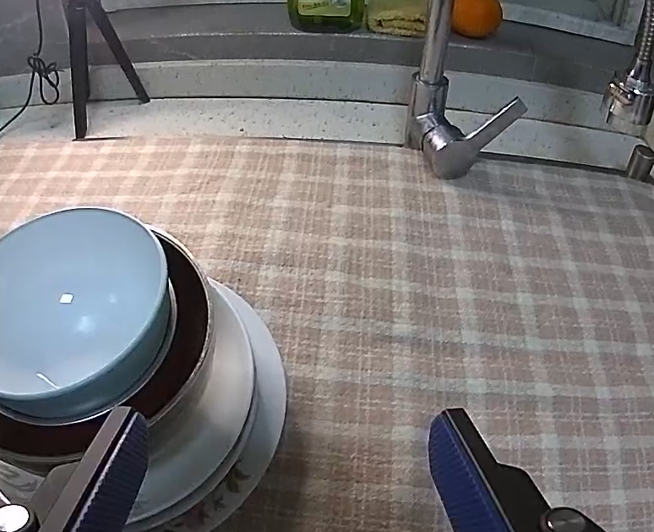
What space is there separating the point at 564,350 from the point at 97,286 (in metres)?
0.311

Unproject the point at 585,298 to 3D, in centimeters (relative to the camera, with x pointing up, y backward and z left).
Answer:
(-2.4, -38.3, -20.8)

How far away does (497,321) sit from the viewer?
1.200ft

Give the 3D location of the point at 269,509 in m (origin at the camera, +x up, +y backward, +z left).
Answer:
(-0.137, -0.271, 0.031)

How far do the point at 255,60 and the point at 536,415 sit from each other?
1.670 feet

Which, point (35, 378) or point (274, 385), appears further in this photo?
point (274, 385)

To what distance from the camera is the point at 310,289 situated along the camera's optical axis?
1.241ft

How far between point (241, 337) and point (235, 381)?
0.091 feet

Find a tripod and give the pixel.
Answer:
(79,30)

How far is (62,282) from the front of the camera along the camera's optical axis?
0.235 m

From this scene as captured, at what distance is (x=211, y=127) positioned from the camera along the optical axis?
1.929ft

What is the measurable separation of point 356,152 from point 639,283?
289 mm

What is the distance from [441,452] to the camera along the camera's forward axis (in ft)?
0.359

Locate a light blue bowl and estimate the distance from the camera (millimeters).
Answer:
[61, 312], 227 millimeters

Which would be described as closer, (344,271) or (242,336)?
(242,336)

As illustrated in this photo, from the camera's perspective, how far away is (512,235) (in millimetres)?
425

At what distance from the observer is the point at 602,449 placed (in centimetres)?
29.8

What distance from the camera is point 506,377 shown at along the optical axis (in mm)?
335

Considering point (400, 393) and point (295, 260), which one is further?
point (295, 260)

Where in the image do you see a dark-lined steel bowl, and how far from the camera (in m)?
[193,320], 0.233 m

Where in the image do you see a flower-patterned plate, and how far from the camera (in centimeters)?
[199, 523], 23.7 centimeters

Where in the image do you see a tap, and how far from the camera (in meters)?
(436, 28), 0.422 meters
